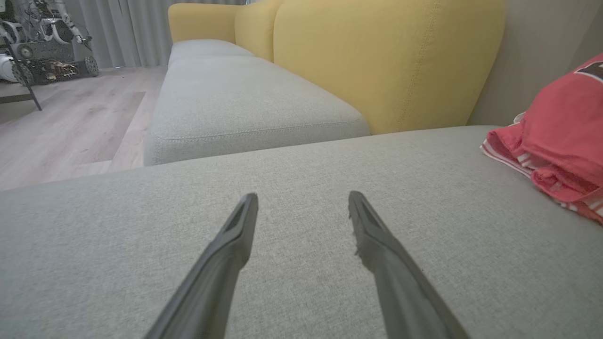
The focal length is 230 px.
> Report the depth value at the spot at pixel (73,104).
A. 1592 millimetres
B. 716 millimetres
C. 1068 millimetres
A
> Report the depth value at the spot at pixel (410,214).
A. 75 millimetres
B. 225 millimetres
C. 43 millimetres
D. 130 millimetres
B
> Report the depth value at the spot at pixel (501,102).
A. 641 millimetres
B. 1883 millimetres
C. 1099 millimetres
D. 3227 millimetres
A
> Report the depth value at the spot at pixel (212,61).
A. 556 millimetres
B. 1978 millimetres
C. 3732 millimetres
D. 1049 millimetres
D
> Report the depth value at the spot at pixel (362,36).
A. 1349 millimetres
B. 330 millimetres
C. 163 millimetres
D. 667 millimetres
D
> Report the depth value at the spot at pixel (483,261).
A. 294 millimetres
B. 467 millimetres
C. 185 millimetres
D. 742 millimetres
C
